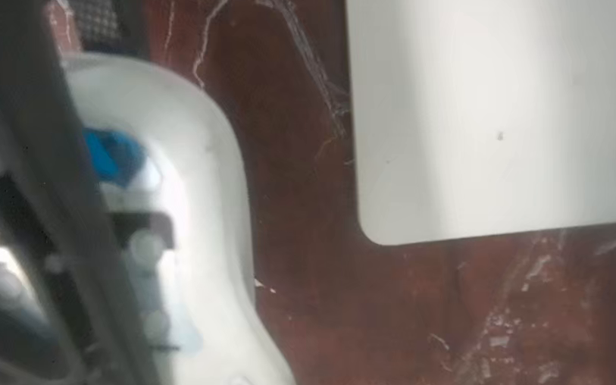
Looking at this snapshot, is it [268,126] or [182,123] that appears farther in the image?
[268,126]

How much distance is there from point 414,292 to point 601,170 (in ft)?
0.249

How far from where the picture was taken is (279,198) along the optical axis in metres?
0.201

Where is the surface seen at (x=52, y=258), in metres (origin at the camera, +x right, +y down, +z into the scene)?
(-0.033, 0.008, 0.061)

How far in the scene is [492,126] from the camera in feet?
0.642

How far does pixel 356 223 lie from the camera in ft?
0.672

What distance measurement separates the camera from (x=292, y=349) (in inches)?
8.18

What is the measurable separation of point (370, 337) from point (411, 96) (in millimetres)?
89

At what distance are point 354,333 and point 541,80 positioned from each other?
0.109m

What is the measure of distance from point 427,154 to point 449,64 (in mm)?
30

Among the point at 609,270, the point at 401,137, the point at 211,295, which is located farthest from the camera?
the point at 609,270

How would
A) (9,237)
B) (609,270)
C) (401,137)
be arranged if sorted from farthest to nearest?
(609,270)
(401,137)
(9,237)

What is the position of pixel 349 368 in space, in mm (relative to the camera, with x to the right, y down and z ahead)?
(16, 68, 211)

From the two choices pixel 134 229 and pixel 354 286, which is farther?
pixel 354 286

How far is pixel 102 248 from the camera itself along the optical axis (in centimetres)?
6.5

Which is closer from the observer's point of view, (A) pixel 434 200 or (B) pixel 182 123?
(B) pixel 182 123

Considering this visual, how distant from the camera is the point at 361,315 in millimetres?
209

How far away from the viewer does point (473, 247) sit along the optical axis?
0.688 feet

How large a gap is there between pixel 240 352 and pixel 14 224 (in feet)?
0.130

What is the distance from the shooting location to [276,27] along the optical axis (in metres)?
0.195

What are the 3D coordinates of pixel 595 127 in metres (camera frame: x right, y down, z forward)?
(0.099, -0.020, 0.199)

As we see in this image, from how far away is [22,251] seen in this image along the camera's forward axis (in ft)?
0.192

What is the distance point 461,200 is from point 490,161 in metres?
0.016
